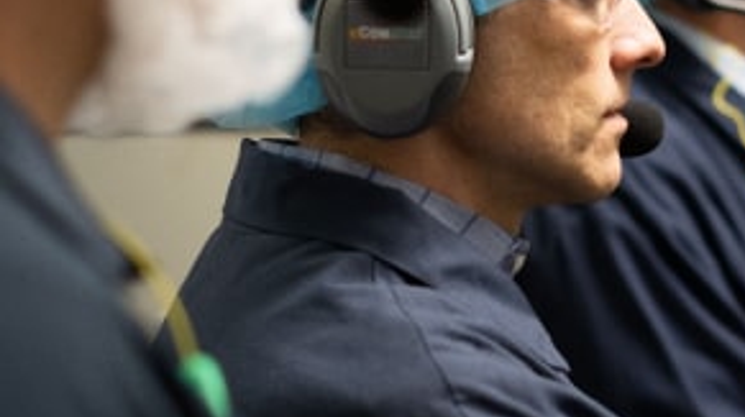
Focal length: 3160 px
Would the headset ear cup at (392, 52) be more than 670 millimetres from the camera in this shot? Yep.
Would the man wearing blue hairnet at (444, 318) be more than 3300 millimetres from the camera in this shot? Nope.
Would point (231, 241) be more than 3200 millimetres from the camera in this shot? Nope.
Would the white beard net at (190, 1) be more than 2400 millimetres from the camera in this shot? Nope.
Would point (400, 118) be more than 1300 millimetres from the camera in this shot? Yep.
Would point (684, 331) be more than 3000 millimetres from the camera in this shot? Nope.
